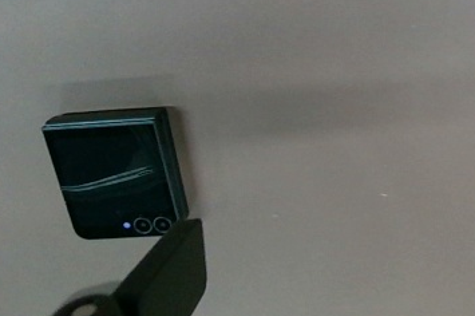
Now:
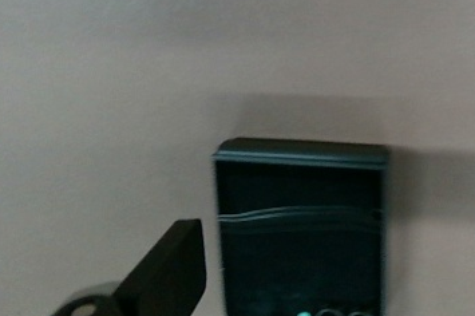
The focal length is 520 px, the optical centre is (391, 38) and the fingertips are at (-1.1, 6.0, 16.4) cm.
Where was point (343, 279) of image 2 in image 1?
[146, 197]
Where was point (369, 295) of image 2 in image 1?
[165, 205]
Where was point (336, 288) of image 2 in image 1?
[143, 203]
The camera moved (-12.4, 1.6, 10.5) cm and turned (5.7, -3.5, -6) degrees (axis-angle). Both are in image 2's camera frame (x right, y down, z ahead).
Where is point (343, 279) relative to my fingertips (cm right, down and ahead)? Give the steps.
Same point in image 1: (146, 197)
Lens distortion: small
Corrected for the turn = (146, 197) rotated by (-5.7, 3.5, 6) degrees = (159, 225)
Parallax in x = 159 - 343 = -184 px
Pixels from centre = 159 - 391 = -232 px
Depth = (focal length * move right - pixels from centre * move ahead) / parallax = (520 * (-12.4) - (-232) * 10.5) / (-184) = (-6448 - (-2436)) / (-184) = -4012 / (-184) = 21.8 cm
Right of the camera = (x - centre x) * depth / focal length = (343 - 391) * 21.8 / 520 = -2.0 cm
Down from the camera = (y - centre y) * depth / focal length = (279 - 38) * 21.8 / 520 = 10.1 cm
From the fingertips = (right, down, depth) - fingertips = (-2.0, 10.1, 21.8) - (-1.1, 6.0, 16.4) = (-0.9, 4.1, 5.4) cm
Between the fingers? no
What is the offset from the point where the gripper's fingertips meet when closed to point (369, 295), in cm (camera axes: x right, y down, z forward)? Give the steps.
Same point in image 1: (165, 205)
Lens distortion: small
Corrected for the turn = (165, 205) rotated by (-5.7, 3.5, 6) degrees = (176, 235)
Parallax in x = 176 - 369 = -193 px
Pixels from centre = 176 - 391 = -215 px
Depth = (focal length * move right - pixels from centre * move ahead) / parallax = (520 * (-12.4) - (-215) * 10.5) / (-193) = (-6448 - (-2257.5)) / (-193) = -4190.5 / (-193) = 21.7 cm
Right of the camera = (x - centre x) * depth / focal length = (369 - 391) * 21.7 / 520 = -0.9 cm
Down from the camera = (y - centre y) * depth / focal length = (295 - 38) * 21.7 / 520 = 10.7 cm
From the fingertips = (right, down, depth) - fingertips = (-0.9, 10.7, 21.7) - (-1.1, 6.0, 16.4) = (0.2, 4.7, 5.3) cm
Between the fingers? no
